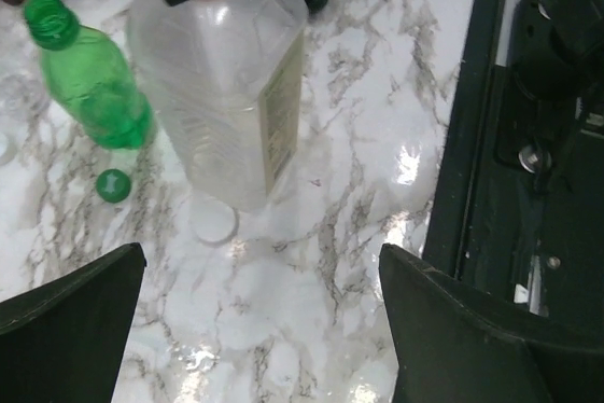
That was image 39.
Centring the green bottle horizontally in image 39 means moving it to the right.
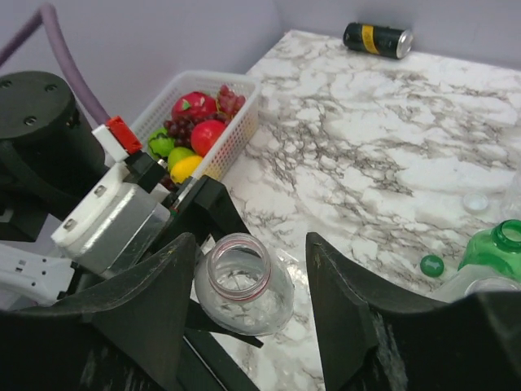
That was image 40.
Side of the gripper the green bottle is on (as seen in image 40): right
